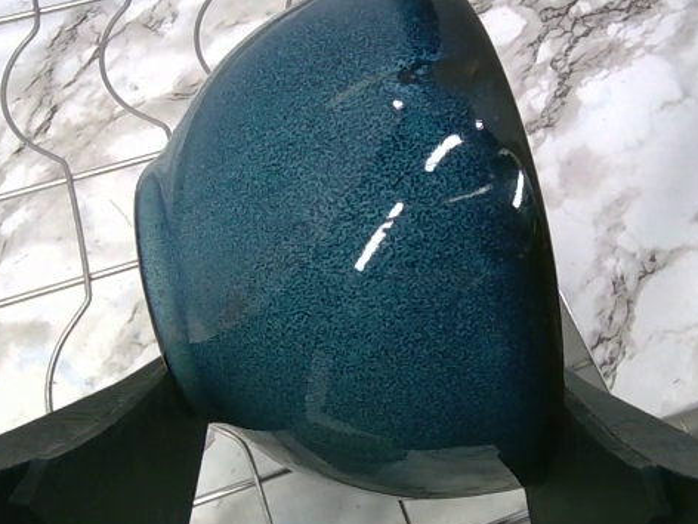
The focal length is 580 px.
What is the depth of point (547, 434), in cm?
10.2
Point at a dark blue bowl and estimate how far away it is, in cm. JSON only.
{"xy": [349, 271], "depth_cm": 8.6}
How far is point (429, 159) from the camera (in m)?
0.084
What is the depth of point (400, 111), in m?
0.085
